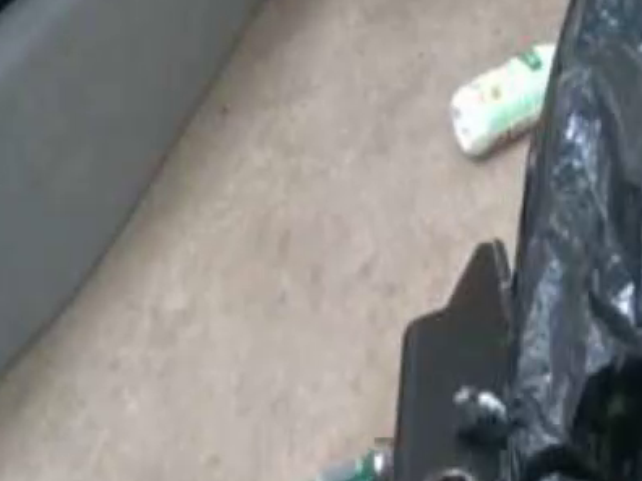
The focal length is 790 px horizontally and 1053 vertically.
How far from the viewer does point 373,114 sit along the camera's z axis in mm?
796

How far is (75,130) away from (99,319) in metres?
0.130

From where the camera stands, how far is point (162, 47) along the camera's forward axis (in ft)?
2.735

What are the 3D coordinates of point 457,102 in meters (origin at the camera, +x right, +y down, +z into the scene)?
(0.126, -0.093, 0.716)

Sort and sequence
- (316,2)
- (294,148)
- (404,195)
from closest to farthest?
(404,195) → (294,148) → (316,2)

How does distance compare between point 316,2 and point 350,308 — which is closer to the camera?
point 350,308

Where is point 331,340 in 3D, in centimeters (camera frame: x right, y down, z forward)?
(0.9, 5.9, 60.8)

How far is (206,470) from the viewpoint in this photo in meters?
0.565

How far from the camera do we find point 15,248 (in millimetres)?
701

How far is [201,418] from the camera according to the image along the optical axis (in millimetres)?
599

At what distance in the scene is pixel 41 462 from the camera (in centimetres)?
62.2

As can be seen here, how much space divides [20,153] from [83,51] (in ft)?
0.312

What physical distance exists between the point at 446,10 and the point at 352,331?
0.392m

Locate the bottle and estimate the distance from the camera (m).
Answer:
[498, 101], 0.696 m

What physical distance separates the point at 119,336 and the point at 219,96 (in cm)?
28.0

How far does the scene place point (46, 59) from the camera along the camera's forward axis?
70.9 cm

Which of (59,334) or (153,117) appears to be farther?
(153,117)

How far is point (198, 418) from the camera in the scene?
60.0 centimetres
